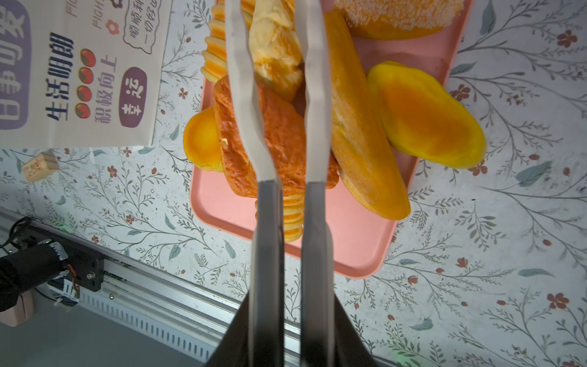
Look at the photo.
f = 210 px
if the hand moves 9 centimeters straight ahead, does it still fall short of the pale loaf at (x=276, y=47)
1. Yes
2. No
1
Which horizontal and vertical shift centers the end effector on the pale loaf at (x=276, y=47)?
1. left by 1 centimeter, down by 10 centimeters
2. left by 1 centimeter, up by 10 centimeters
2
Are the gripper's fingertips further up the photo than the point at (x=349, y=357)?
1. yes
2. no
1
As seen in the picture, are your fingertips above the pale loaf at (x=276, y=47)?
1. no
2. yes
1
